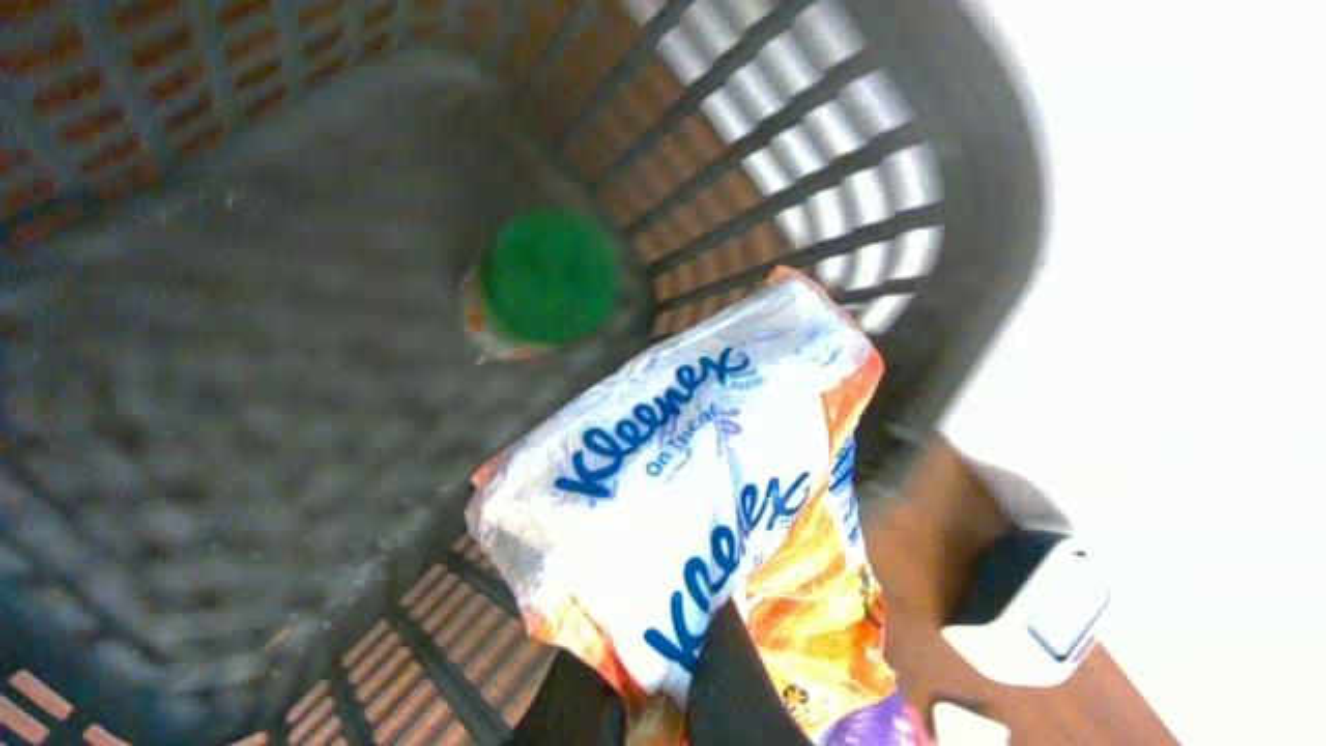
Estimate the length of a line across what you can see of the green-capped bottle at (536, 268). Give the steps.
Real size: about 6.4 cm
Endpoints: (520, 214), (561, 347)
Apparent size = sqrt((561 - 520)^2 + (347 - 214)^2) = 139 px
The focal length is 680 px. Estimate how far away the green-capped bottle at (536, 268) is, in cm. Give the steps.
Distance = focal length * real size / apparent size = 680 * 6.4 / 139 = 31.3 cm
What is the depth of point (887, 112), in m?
0.270
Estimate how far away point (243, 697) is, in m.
0.308
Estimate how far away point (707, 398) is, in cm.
9.1
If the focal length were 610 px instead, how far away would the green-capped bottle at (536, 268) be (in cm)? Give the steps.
Distance = focal length * real size / apparent size = 610 * 6.4 / 139 = 28.1 cm
